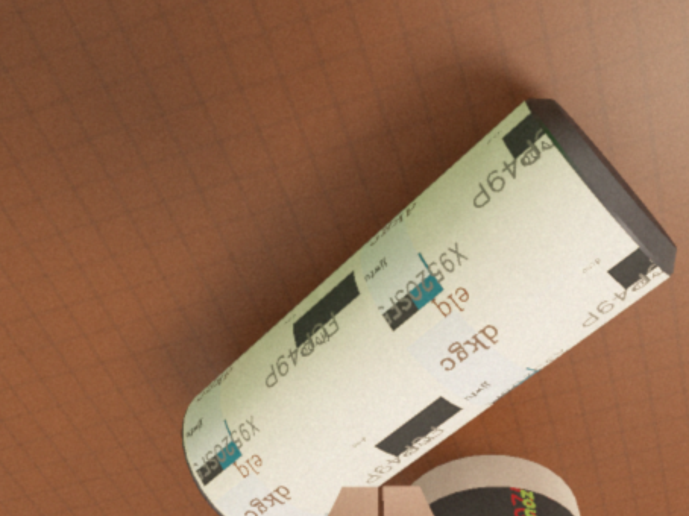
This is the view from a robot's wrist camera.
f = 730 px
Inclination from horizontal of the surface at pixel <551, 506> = 89 deg
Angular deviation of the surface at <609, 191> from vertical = 43 deg
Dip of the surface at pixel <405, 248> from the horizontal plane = 66 deg
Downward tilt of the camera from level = 63 deg
